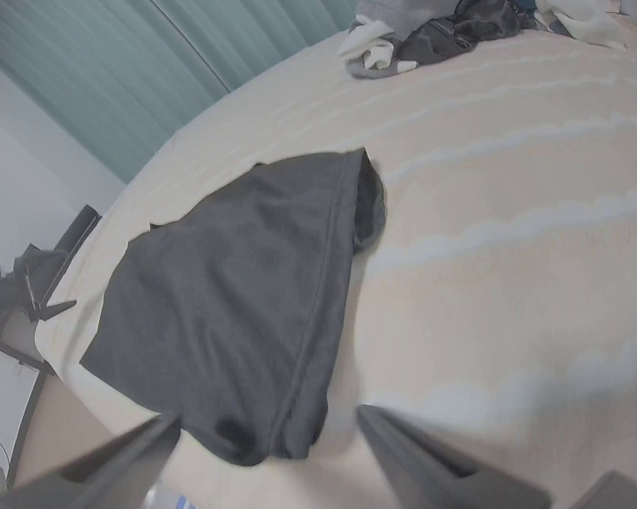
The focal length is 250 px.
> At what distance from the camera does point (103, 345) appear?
194 mm
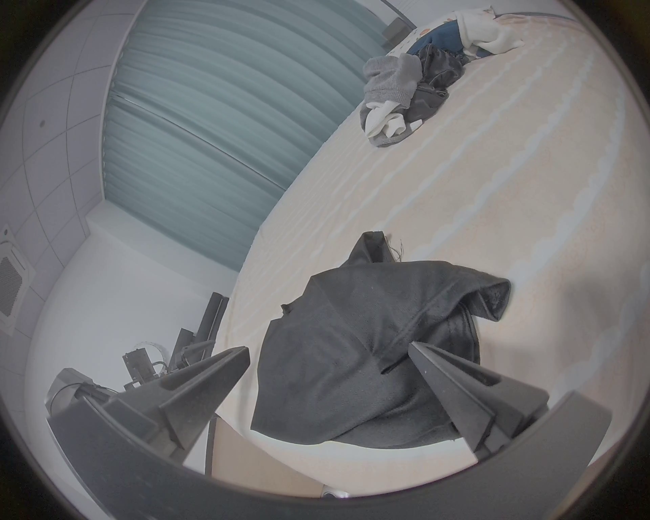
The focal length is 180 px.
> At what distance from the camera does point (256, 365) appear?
334 mm
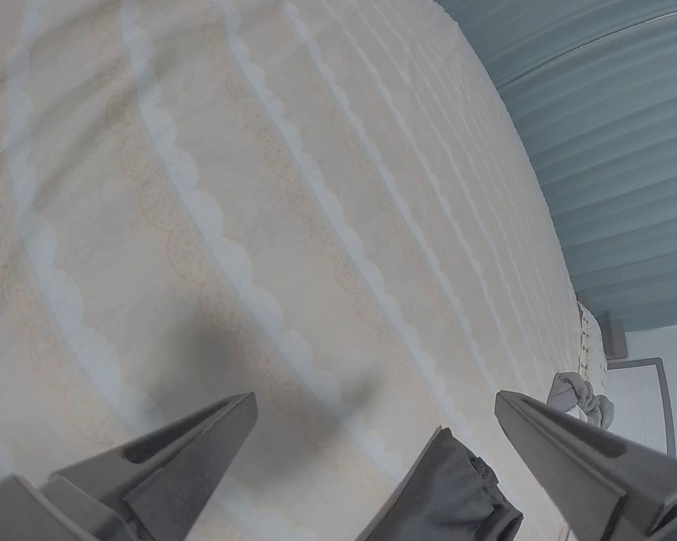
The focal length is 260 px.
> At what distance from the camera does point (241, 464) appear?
109 mm
